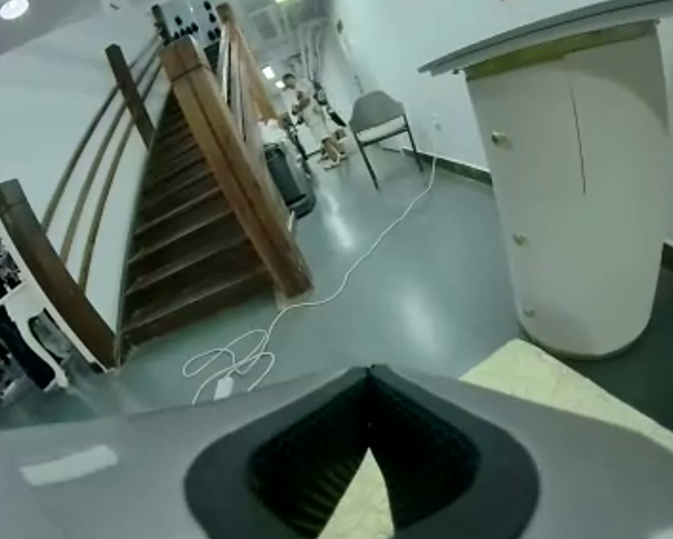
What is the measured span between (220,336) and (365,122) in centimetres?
182.0

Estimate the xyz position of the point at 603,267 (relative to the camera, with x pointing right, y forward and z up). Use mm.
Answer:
(494, 410, -14)

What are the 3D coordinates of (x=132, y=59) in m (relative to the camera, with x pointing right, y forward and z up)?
(-2.698, 2.725, 2.518)

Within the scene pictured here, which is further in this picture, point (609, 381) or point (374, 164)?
point (374, 164)

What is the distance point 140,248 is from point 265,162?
1209mm

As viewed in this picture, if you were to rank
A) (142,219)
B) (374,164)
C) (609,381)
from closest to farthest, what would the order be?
(609,381), (142,219), (374,164)

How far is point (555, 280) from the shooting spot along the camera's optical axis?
49.8cm

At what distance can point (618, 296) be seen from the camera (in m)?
0.427

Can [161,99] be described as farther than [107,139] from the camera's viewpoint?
Yes

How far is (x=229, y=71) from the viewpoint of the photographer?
162.8cm

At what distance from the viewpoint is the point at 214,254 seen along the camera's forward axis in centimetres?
170.4

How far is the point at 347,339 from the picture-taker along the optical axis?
1073 mm

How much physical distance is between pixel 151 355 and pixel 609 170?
207.7cm

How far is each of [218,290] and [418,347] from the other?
45.64 inches

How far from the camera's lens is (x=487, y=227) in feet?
4.068

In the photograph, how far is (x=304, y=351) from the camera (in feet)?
3.679

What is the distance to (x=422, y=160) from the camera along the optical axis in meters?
2.500
